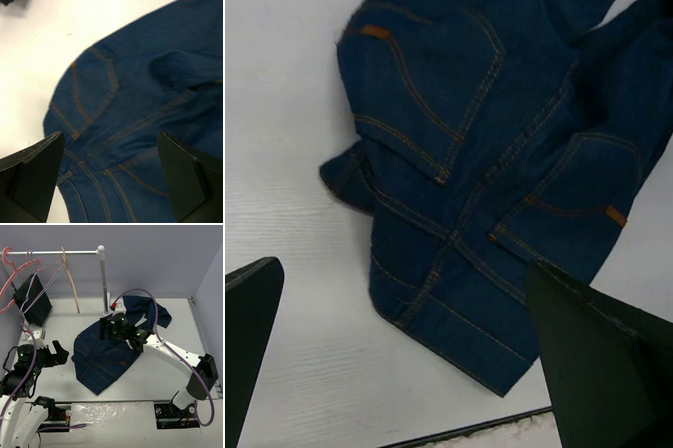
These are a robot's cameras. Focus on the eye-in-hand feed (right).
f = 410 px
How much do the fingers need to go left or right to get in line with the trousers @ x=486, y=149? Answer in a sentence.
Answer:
The left/right displacement of the trousers @ x=486, y=149 relative to the tool tip is 66 mm right.
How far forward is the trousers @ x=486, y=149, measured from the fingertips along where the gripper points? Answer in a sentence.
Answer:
The gripper's remaining advance to be level with the trousers @ x=486, y=149 is 204 mm.
